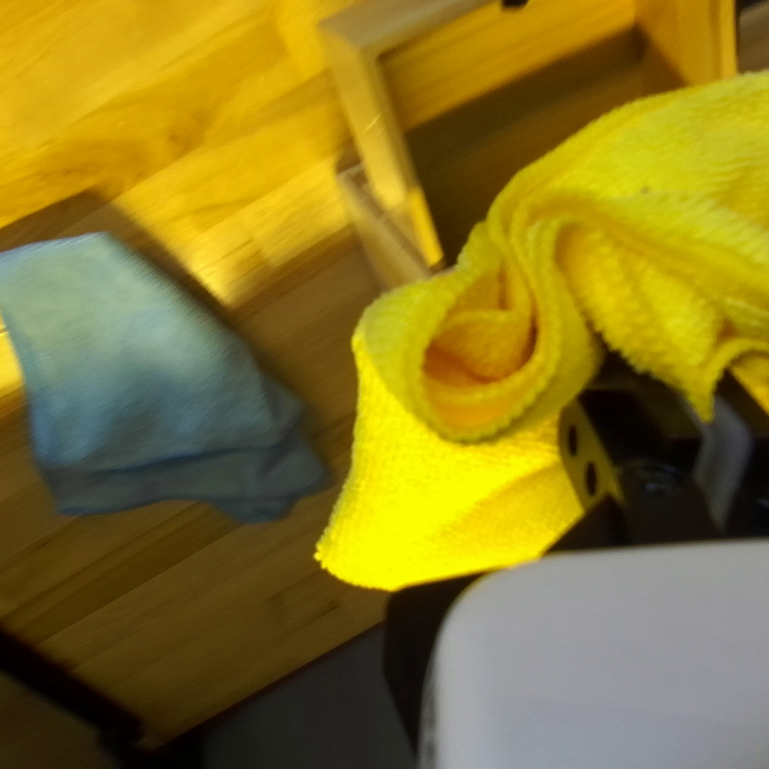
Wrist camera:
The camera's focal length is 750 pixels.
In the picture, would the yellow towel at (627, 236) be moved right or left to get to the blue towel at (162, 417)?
left

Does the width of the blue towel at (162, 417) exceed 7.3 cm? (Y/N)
Y

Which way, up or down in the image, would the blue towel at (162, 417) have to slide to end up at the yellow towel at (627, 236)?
up

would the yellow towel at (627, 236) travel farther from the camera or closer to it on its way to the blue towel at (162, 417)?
farther

